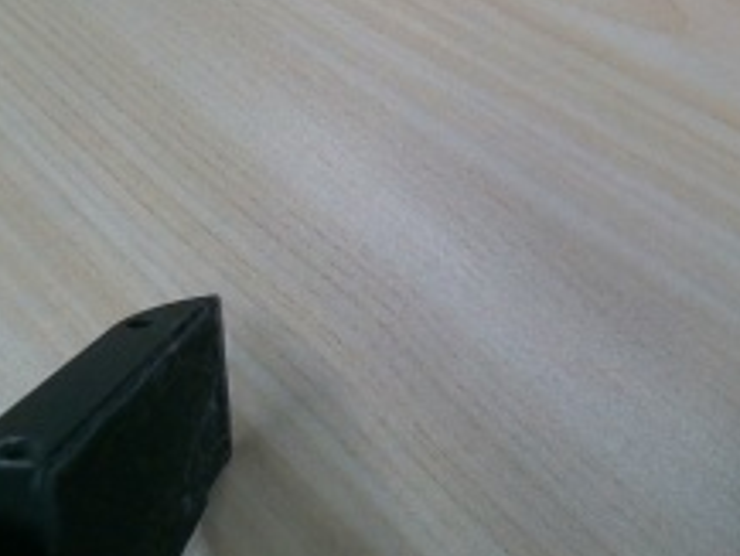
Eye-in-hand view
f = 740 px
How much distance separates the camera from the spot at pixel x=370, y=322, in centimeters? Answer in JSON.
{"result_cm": 11.2}
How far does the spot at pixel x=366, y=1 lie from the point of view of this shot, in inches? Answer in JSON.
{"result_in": 5.7}
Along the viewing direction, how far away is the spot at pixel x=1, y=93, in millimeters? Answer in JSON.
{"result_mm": 142}
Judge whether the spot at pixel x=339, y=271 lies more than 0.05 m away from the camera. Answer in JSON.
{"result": true}
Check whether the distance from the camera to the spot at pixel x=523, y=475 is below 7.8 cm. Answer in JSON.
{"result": false}
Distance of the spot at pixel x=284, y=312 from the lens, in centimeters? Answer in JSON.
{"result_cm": 11.4}
